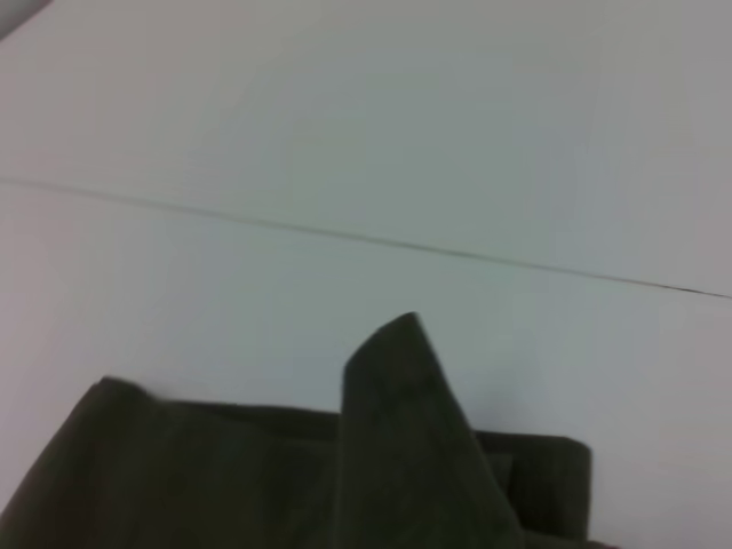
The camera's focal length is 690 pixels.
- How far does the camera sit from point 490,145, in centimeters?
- Approximately 44.6 cm.
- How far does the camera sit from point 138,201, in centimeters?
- Approximately 49.7 cm.
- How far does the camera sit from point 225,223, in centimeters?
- Approximately 45.3 cm.
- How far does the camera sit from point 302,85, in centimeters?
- Approximately 55.8 cm.
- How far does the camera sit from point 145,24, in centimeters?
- Approximately 71.8 cm.
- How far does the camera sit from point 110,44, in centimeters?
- Approximately 70.6 cm.
